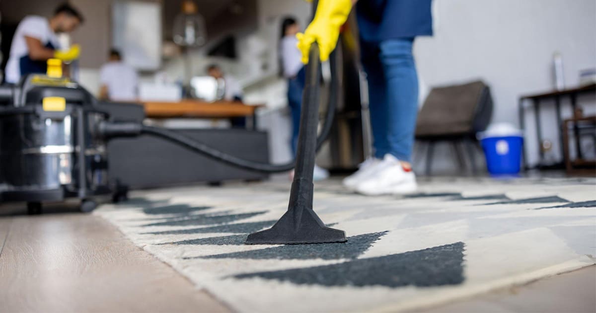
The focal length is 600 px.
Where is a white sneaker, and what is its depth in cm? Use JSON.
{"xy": [388, 179], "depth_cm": 229.7}
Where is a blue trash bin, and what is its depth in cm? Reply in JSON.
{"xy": [503, 154], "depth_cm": 405.7}
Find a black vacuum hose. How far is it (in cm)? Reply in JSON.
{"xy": [227, 157], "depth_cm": 218.8}
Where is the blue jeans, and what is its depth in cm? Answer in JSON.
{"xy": [391, 95], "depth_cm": 241.0}
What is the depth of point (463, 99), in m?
4.746
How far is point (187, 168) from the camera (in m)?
4.014
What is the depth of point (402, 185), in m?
2.323
